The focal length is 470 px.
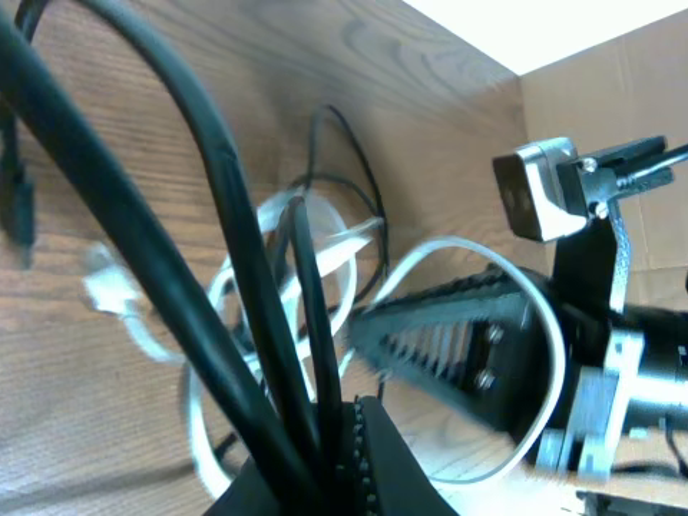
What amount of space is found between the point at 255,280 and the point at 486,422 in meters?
0.172

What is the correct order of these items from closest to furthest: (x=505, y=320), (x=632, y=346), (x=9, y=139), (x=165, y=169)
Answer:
(x=632, y=346), (x=505, y=320), (x=9, y=139), (x=165, y=169)

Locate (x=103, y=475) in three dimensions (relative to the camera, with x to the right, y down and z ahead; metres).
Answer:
(-0.140, 0.127, 0.266)

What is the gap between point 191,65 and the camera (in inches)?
13.63

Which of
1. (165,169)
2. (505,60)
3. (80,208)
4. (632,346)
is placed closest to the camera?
(632,346)

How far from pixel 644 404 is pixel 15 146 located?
0.340 m

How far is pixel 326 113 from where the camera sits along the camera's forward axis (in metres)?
0.460

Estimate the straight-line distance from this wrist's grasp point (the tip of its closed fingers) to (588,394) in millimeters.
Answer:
132

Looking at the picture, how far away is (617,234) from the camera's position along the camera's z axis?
7.78 inches

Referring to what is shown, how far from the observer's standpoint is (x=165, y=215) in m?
0.316

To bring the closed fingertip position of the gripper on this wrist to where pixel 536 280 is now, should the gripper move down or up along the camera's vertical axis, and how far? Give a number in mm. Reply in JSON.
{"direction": "up", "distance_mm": 23}

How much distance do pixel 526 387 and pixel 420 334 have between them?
0.051 metres

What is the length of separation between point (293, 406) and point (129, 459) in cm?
25.9

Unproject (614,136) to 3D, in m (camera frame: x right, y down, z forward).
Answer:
(0.474, -0.213, 0.824)

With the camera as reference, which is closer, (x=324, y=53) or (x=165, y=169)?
(x=165, y=169)

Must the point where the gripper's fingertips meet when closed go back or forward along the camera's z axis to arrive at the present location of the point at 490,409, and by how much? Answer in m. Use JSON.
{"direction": "forward", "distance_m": 0.113}

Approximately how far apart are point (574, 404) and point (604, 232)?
74mm

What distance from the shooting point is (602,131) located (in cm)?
83.5

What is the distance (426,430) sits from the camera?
528mm

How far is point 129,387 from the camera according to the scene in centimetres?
28.4

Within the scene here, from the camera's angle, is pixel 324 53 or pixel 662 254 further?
pixel 662 254

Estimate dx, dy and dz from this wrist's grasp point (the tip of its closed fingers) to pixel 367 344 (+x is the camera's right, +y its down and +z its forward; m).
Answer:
(0.014, 0.007, 0.123)

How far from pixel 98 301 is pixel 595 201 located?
0.269 metres

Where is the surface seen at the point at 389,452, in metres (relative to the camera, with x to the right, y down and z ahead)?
(0.007, 0.029, 0.070)

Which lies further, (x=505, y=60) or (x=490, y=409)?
(x=505, y=60)

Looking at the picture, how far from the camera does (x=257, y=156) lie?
0.386 metres

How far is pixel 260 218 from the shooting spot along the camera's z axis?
0.381 m
